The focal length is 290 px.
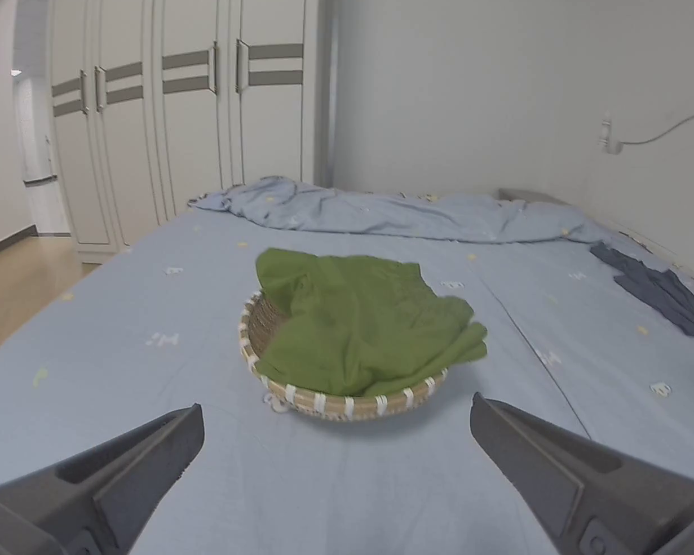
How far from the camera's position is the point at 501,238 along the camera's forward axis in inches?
34.05

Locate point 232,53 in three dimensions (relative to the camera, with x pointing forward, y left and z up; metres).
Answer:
(1.034, 0.505, 0.994)

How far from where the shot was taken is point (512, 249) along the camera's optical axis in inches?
32.44

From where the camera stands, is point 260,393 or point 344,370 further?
point 260,393

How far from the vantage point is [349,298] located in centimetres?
37.5

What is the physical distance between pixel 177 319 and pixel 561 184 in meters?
2.23

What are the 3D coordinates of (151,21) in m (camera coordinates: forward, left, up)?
(0.911, 0.923, 1.213)

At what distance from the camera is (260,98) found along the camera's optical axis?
1.14 meters

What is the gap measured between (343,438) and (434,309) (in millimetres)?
179

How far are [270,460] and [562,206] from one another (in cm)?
142.9

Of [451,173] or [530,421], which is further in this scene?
[451,173]

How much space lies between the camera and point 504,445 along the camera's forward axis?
7.4 cm

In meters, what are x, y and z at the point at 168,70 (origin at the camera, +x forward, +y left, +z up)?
(1.041, 0.837, 0.973)

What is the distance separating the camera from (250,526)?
20.0 cm

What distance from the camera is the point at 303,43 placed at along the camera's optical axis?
103.2 centimetres

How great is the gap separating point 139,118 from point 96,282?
111.9 centimetres

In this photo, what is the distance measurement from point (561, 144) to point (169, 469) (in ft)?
7.73

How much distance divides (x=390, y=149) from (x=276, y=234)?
124.3cm

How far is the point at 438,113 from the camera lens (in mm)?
1631

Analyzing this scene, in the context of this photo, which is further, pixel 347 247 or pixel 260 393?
pixel 347 247

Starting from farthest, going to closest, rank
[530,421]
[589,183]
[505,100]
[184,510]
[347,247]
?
[505,100], [589,183], [347,247], [184,510], [530,421]

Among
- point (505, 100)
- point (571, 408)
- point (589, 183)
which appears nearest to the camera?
point (571, 408)

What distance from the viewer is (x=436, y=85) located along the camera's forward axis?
1548mm
